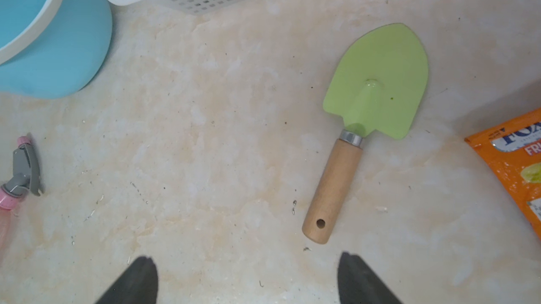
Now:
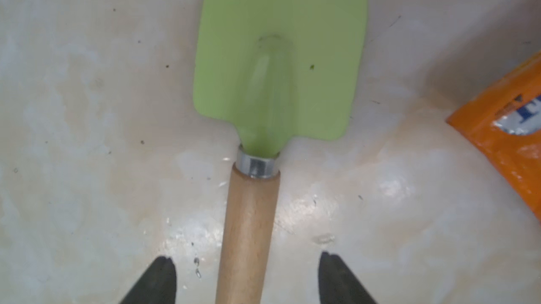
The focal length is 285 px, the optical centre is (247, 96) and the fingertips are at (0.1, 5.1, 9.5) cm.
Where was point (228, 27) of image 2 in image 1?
[351, 71]
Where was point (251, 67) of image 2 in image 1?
[359, 91]
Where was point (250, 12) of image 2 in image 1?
[364, 67]
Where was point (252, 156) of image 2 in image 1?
[350, 132]
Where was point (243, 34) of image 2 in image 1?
[358, 76]
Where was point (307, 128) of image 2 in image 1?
[383, 128]
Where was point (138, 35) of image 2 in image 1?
[301, 70]
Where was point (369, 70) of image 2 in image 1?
[425, 112]
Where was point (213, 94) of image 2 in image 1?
[335, 102]
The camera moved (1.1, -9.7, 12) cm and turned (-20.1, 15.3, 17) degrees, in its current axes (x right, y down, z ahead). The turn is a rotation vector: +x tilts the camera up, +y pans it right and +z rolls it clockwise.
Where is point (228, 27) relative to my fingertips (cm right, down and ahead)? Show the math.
Match in image 1: (351, 71)
Lens distortion: small
Corrected for the turn = (351, 71) rotated by (20.1, -15.3, -17) degrees = (250, -53)
Disparity in y = -53 - 27 = -80 px
Pixels from centre = -53 - 96 = -149 px
Depth = (focal length * move down - pixels from centre * move ahead) / disparity = (285 * (-9.7) - (-149) * 12) / (-80) = (-2764.5 - (-1788)) / (-80) = -976.5 / (-80) = 12.2 cm
Right of the camera ≈ -0.8 cm
Down from the camera ≈ -2.7 cm
From the fingertips = (right, down, depth) - fingertips = (-0.8, -2.7, 12.2) - (0.1, 5.1, 9.5) = (-0.9, -7.8, 2.7) cm
Between the fingers? no
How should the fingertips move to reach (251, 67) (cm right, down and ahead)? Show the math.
Match in image 1: (359, 91)
Lens distortion: small
Corrected for the turn = (359, 91) rotated by (20.1, -15.3, -17) degrees = (262, -32)
Disparity in y = -32 - 67 = -99 px
Pixels from centre = -32 - 96 = -128 px
Depth = (focal length * move down - pixels from centre * move ahead) / disparity = (285 * (-9.7) - (-128) * 12) / (-99) = (-2764.5 - (-1536)) / (-99) = -1228.5 / (-99) = 12.4 cm
Right of the camera = (x - centre x) * depth / focal length = (251 - 247) * 12.4 / 285 = 0.2 cm
Down from the camera = (y - centre y) * depth / focal length = (67 - 96) * 12.4 / 285 = -1.3 cm
From the fingertips = (right, down, depth) - fingertips = (0.2, -1.3, 12.4) - (0.1, 5.1, 9.5) = (0.1, -6.4, 2.9) cm
Between the fingers? no
